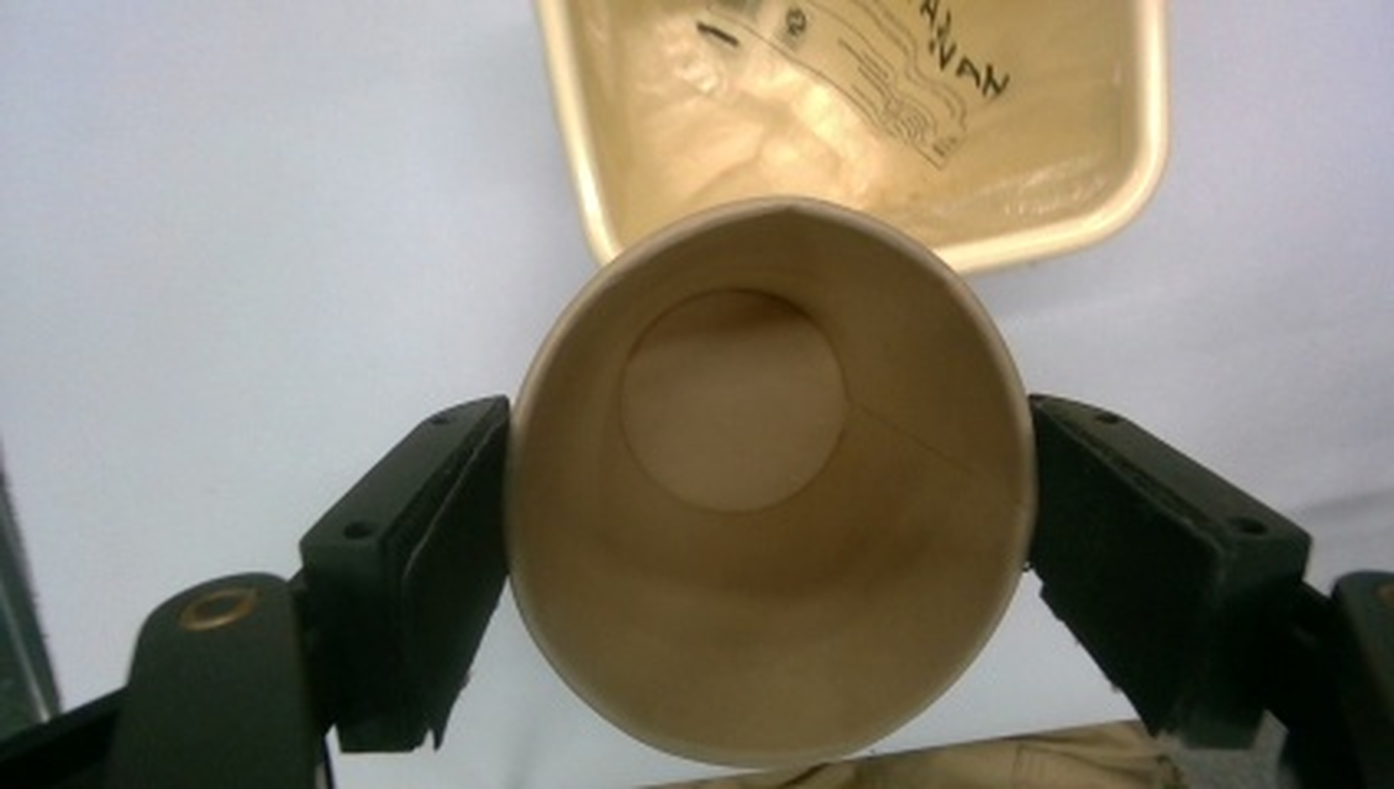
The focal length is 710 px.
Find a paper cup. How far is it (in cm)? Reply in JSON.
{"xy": [764, 478], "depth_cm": 17.0}
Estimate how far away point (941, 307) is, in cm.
9.6
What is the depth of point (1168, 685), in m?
0.071
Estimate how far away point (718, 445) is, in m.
0.168
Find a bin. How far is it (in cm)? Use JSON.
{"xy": [1135, 182], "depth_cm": 19.3}
